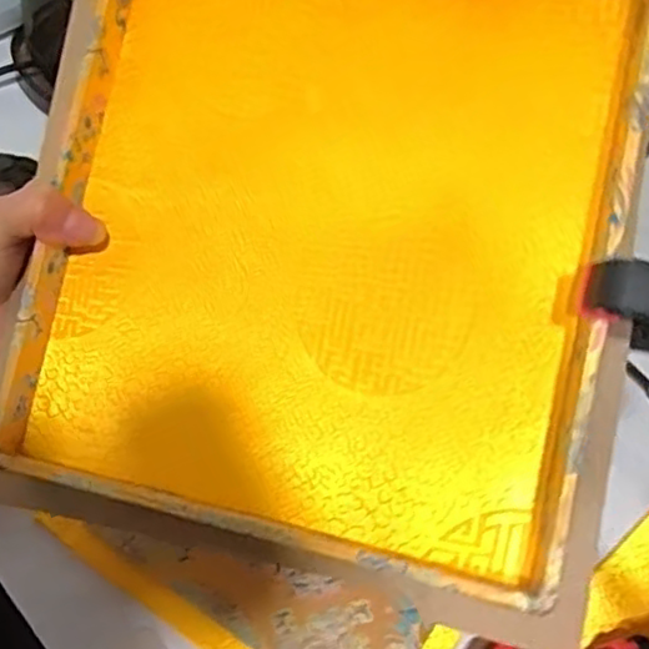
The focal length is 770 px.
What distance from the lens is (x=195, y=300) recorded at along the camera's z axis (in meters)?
0.34

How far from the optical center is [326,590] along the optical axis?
437 millimetres

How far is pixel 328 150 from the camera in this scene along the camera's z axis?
1.157 ft

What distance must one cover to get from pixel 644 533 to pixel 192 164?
0.35 m

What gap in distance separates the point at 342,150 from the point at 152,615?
26.8 cm

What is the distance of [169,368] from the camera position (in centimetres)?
33.5

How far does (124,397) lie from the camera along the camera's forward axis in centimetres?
33.3

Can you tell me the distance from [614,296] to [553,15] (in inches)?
5.21

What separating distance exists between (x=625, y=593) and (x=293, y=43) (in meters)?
0.36

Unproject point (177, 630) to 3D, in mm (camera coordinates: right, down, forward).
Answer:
(-83, 171, 413)

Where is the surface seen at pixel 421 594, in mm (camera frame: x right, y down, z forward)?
(51, 154, 448)

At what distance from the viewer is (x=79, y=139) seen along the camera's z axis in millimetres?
337

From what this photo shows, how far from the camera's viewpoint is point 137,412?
0.33 metres

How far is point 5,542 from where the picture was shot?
0.42 meters

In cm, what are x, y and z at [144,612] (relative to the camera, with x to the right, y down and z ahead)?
(-10.3, 16.2, 41.6)

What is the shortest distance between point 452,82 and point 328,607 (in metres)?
0.28

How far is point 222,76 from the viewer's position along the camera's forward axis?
1.178ft

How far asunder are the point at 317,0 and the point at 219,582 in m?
0.30
